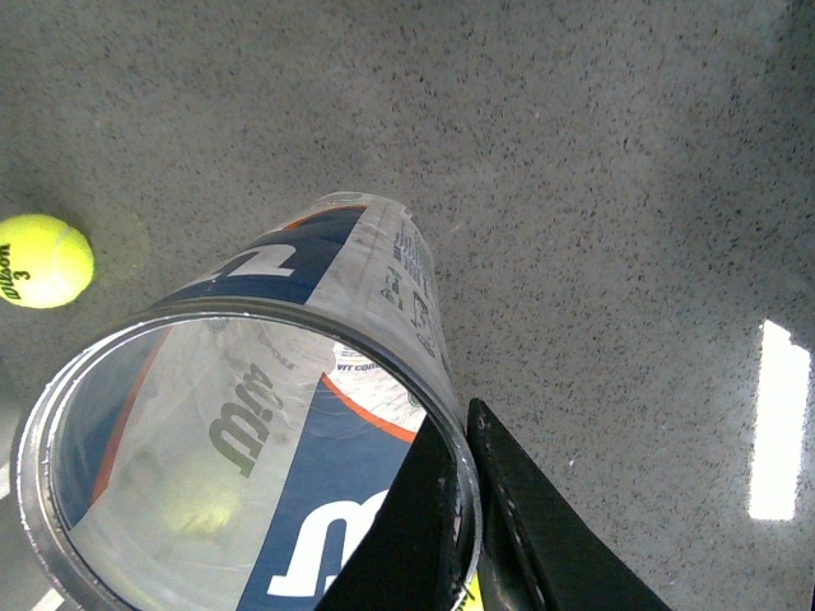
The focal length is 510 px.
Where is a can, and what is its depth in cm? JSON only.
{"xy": [201, 448], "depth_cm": 11.7}
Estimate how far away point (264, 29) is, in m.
0.313
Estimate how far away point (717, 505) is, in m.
0.359
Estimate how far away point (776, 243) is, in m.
0.301
